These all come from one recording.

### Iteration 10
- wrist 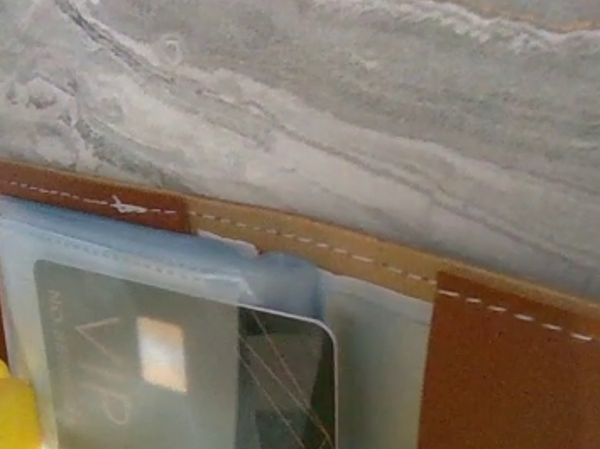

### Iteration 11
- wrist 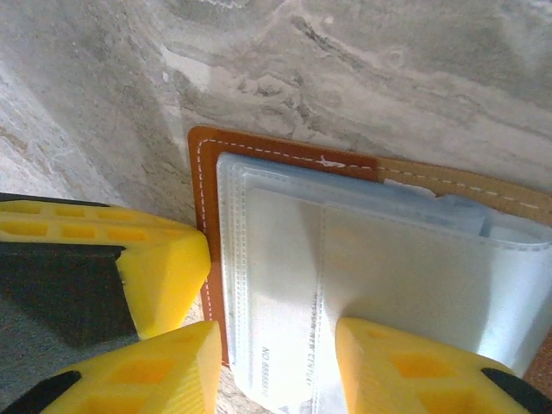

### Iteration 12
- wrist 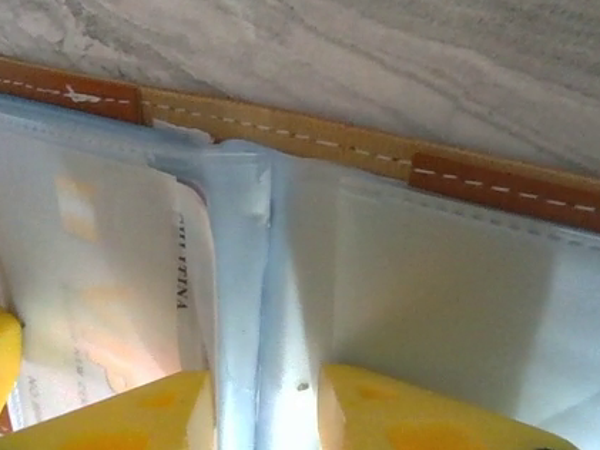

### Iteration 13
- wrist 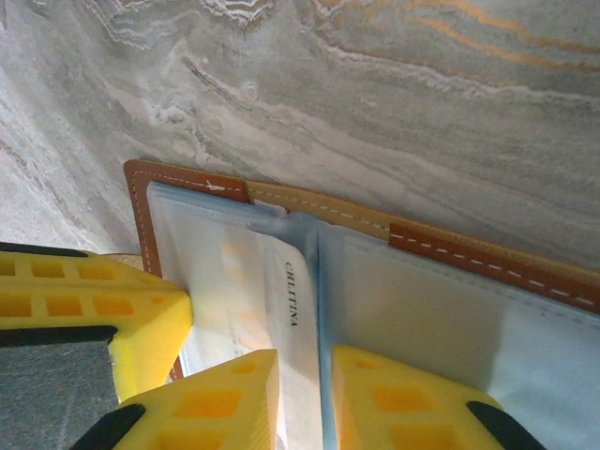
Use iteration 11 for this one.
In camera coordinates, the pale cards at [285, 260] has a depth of 0.095 m.
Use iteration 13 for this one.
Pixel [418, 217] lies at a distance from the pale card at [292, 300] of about 0.037 m.
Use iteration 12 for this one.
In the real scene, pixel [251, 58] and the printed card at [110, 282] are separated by 0.048 m, point to point.
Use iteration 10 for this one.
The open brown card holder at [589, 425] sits 0.072 m from the camera.
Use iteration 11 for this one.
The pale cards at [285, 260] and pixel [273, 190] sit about 0.020 m from each other.
